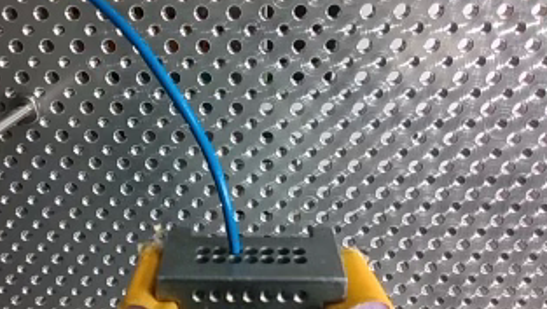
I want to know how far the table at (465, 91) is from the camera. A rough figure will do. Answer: It's 34 centimetres away.
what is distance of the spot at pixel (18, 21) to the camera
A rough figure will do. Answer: Around 33 centimetres.
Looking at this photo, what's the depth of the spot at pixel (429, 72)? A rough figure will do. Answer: Approximately 34 centimetres.
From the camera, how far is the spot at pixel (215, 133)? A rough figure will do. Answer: Roughly 35 centimetres from the viewpoint.
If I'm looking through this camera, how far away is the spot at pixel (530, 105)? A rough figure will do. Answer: About 34 centimetres.
